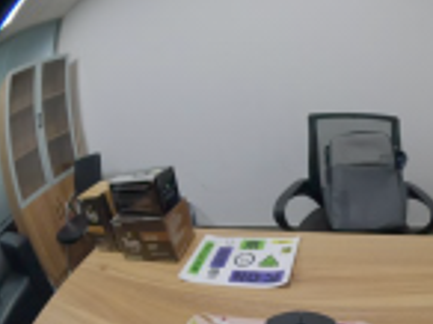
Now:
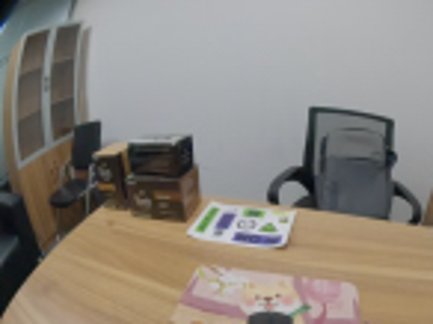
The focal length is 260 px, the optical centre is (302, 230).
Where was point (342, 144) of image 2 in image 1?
[347, 150]
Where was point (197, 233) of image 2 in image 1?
[190, 275]
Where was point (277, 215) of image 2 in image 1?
[278, 244]
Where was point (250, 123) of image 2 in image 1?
[250, 139]
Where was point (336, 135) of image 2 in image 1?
[340, 141]
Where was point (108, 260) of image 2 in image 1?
[100, 311]
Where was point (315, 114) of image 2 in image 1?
[315, 121]
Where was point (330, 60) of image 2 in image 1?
[324, 63]
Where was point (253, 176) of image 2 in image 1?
[260, 194]
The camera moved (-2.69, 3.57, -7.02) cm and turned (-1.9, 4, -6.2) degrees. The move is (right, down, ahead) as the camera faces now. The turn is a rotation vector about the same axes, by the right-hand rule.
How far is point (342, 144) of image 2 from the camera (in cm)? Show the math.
Same point in image 1: (347, 150)
Lens distortion: too large to triangulate
Depth by eye ~ 108.8 cm
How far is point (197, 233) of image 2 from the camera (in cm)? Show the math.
Same point in image 1: (190, 275)
Lens distortion: too large to triangulate
Depth by eye ~ 48.2 cm
